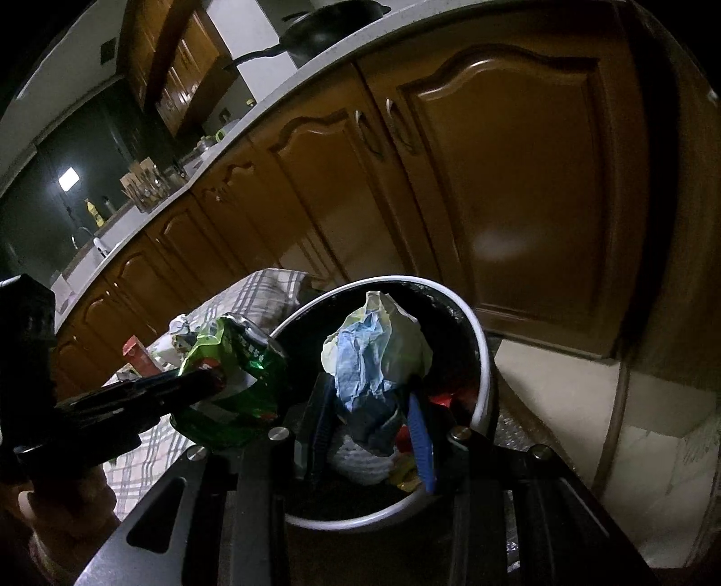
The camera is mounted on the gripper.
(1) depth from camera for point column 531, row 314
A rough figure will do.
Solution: Approx. 57 centimeters.
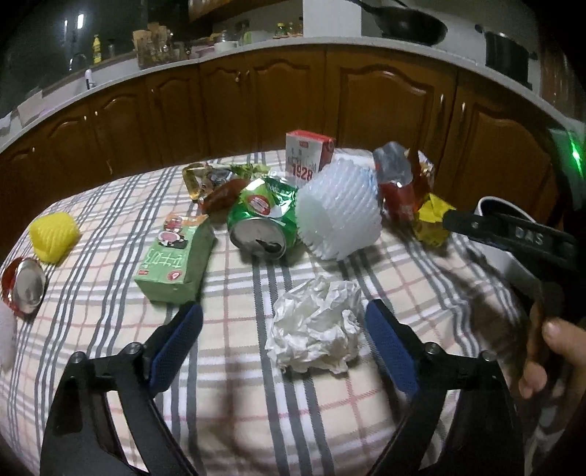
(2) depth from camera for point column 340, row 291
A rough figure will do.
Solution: Approx. 12 centimeters.
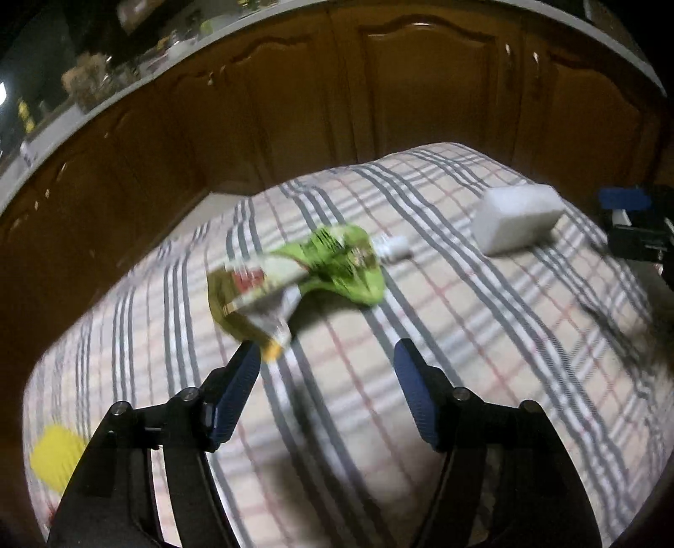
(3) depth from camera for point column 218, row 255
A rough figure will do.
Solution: Approx. 23 centimeters.
